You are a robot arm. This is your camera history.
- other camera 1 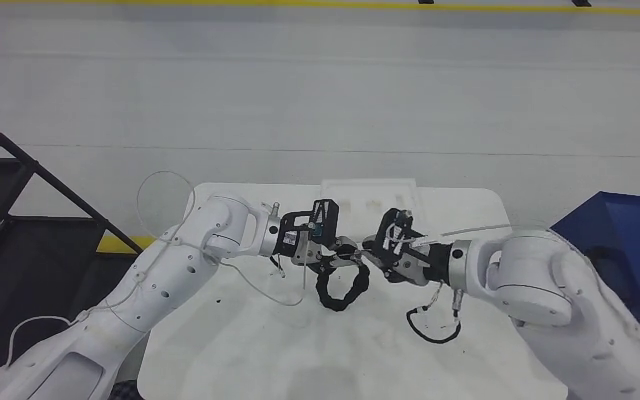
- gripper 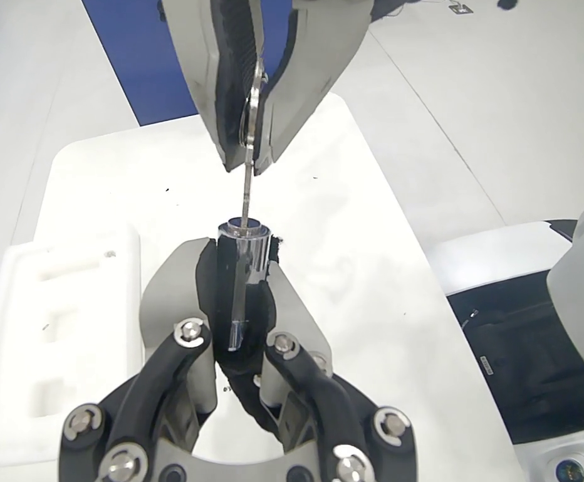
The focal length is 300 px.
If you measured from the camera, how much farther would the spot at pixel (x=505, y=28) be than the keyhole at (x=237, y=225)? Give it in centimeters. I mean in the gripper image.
193.9 cm.

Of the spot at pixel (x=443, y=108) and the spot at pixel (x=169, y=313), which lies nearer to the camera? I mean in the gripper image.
The spot at pixel (x=169, y=313).

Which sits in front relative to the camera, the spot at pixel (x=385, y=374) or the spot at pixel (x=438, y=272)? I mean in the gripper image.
The spot at pixel (x=385, y=374).

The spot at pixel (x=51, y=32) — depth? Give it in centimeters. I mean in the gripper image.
214.2 cm.

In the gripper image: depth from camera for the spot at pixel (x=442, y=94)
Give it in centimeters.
168.3 cm.

